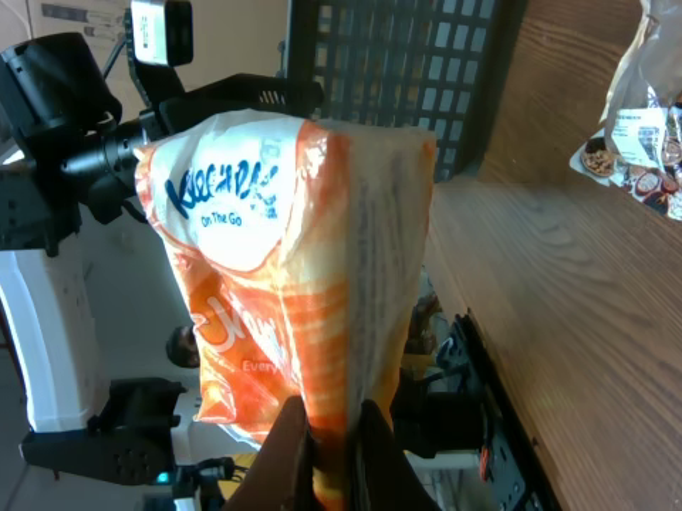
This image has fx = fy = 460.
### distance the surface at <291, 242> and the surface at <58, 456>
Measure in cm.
Approx. 47.3 centimeters

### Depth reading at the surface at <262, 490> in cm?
Approx. 6.1 centimeters

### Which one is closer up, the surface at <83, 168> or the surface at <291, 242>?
The surface at <291, 242>

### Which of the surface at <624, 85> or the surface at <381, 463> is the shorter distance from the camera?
The surface at <381, 463>

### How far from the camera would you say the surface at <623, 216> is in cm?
Approx. 36.4 centimeters

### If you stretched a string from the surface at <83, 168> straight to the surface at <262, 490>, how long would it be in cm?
Approx. 35.7 centimeters

